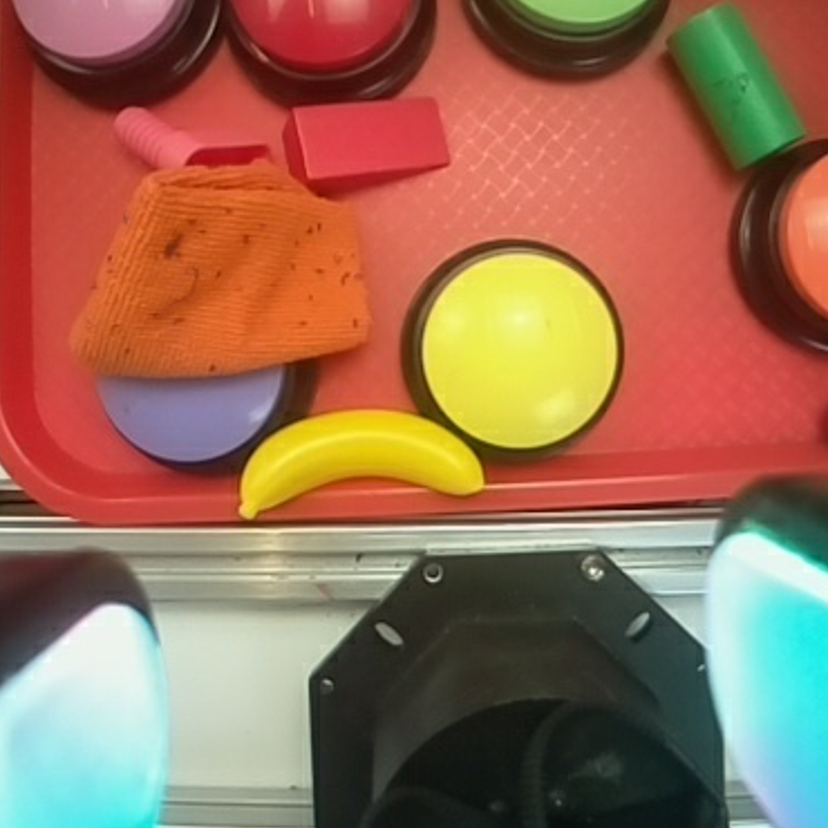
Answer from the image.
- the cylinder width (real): 0.030 metres
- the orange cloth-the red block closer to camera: the orange cloth
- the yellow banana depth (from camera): 0.278 metres
